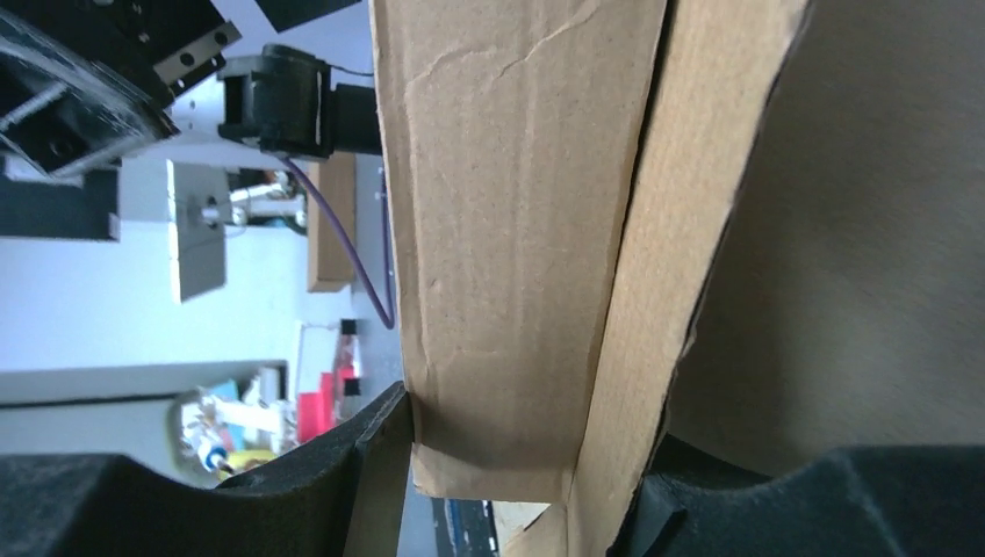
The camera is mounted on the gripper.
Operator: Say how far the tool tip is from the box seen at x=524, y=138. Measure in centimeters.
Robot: roughly 8.0 cm
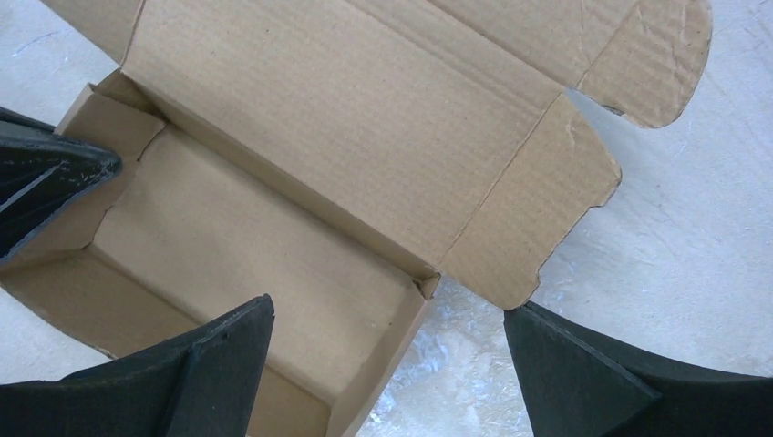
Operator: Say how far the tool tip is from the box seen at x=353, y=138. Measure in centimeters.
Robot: roughly 6.3 cm
